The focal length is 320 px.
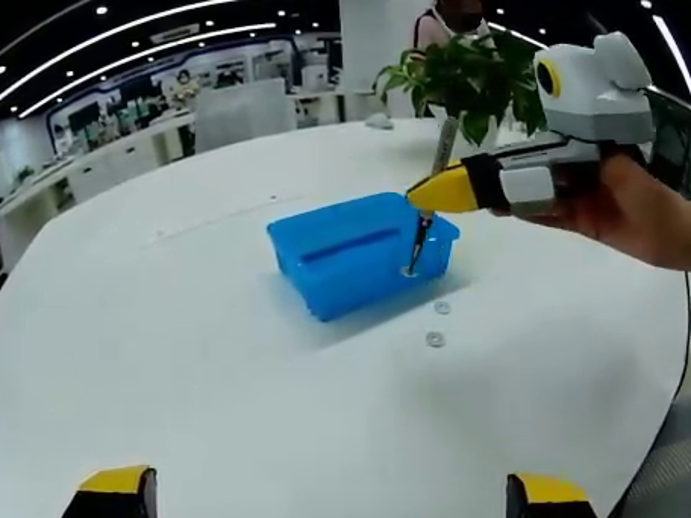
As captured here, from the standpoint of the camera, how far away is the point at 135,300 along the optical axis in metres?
0.329

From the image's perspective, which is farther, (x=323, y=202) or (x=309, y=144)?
(x=309, y=144)

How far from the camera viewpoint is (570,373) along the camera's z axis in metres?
0.224

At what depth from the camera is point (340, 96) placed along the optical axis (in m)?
2.413

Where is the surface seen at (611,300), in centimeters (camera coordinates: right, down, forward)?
(33.6, 3.4, 30.0)

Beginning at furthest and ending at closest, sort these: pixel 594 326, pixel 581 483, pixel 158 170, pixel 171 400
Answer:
pixel 158 170
pixel 594 326
pixel 171 400
pixel 581 483

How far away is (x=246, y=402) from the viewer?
22.0 cm

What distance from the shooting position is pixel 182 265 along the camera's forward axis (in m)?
0.381

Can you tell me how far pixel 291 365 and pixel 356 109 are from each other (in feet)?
8.327

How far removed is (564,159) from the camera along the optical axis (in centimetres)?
15.5

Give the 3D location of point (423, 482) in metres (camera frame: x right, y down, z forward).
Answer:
(0.052, 0.141, 0.165)

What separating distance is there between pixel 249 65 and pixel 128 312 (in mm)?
4372

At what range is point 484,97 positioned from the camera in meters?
0.514

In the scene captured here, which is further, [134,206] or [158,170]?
[158,170]

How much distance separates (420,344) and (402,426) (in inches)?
3.13

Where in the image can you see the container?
[332, 261]

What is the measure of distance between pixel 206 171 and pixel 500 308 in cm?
69.3

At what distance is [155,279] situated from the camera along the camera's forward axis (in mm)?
361

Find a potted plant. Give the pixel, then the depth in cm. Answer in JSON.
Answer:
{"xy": [469, 70], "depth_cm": 49.6}
